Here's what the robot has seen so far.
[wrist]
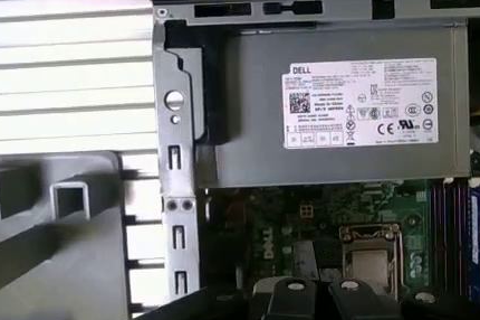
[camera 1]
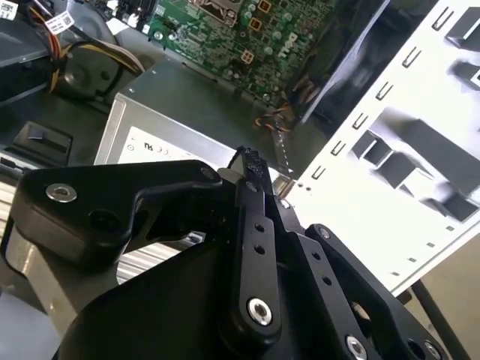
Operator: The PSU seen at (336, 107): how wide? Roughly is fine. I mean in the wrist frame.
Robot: Roughly 8 cm
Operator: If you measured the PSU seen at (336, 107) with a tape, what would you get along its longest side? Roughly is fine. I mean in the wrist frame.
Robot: Roughly 12 cm
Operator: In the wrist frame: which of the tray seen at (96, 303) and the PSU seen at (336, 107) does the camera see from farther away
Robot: The tray
